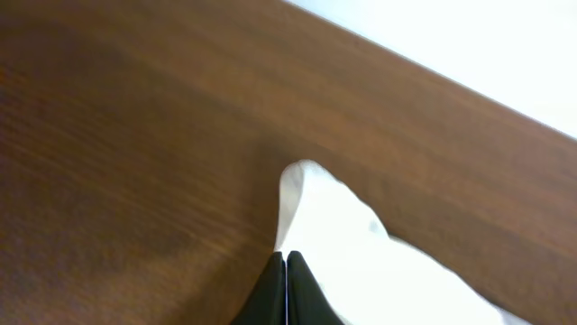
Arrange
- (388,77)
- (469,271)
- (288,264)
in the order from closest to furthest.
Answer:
1. (288,264)
2. (469,271)
3. (388,77)

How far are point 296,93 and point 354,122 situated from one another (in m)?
0.06

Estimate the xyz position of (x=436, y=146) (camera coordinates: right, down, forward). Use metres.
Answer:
(0.133, -0.015, 0.263)

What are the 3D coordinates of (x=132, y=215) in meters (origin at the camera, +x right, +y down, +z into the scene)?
(-0.094, 0.031, 0.174)

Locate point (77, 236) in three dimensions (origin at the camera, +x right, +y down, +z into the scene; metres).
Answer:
(-0.119, 0.041, 0.161)

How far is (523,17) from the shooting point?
24.3cm

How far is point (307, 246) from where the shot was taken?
18.4cm

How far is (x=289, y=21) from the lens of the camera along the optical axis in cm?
30.2

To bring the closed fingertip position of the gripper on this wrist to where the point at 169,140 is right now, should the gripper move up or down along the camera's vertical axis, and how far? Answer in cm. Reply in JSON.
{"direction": "up", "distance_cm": 5.0}

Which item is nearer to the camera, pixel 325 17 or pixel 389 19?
pixel 389 19

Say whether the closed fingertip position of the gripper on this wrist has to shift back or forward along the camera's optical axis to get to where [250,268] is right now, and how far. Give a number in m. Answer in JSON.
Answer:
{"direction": "forward", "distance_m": 0.080}

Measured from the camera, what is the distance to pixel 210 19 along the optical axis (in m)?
0.28

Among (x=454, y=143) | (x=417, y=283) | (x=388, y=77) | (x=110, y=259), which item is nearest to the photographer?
(x=110, y=259)

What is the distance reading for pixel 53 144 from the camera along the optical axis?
7.21 inches

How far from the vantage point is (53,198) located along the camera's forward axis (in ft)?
0.55

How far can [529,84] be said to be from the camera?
28.3 cm

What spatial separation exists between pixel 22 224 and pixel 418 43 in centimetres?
34.0

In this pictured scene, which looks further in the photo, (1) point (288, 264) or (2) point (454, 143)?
(2) point (454, 143)

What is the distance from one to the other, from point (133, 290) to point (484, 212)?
0.26 m

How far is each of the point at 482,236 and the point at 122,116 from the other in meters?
0.28

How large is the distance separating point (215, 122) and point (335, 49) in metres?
0.15

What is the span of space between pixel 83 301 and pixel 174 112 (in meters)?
0.13

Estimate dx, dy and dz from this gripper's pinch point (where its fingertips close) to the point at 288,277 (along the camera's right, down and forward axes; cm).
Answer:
(0.1, -0.4, -2.0)

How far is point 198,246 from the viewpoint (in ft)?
0.57

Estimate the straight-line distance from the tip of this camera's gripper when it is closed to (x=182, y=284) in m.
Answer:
0.10

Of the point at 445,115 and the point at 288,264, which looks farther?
the point at 445,115

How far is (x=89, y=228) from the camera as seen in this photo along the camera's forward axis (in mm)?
165
